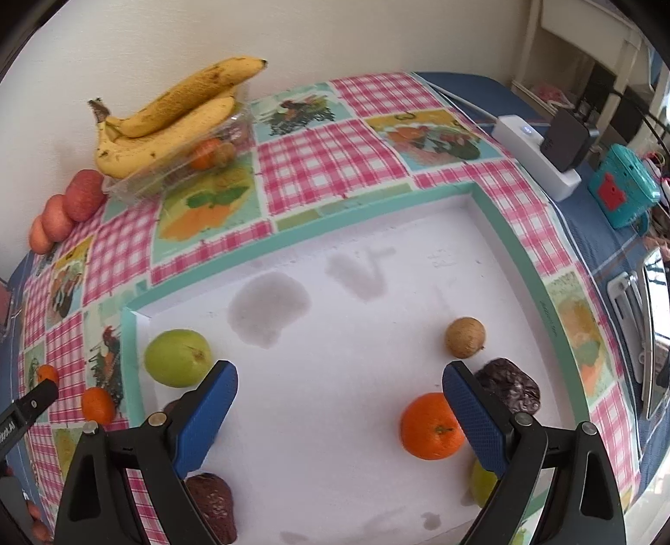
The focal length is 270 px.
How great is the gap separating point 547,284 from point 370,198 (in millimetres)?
165

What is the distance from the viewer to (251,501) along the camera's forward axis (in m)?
0.119

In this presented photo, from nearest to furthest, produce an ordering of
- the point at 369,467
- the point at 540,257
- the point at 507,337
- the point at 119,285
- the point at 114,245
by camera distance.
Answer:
the point at 369,467 → the point at 507,337 → the point at 540,257 → the point at 119,285 → the point at 114,245

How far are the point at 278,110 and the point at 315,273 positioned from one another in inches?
10.03

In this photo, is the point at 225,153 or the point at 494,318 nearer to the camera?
the point at 494,318

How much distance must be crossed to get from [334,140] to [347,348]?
205 millimetres

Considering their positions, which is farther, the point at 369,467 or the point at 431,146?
the point at 431,146

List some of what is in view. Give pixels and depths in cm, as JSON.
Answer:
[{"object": "green fruit", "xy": [178, 357], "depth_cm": 13.4}, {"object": "brown round fruit", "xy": [465, 337], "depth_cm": 13.5}, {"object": "white tray", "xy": [508, 235], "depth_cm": 15.9}, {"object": "power strip", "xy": [534, 160], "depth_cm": 20.9}]

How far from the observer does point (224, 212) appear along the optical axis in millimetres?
217

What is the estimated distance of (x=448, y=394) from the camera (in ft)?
0.319

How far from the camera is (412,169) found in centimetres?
21.6

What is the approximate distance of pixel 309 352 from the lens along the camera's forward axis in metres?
0.162

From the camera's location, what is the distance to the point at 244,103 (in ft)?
0.696

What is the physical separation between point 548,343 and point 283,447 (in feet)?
0.623

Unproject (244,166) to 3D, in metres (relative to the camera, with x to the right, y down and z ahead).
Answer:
(-0.092, -0.110, 0.248)

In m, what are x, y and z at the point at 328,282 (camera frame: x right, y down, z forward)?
(-0.004, 0.006, 0.181)

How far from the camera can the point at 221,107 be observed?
8.50 inches

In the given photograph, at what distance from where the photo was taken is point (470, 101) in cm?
28.9
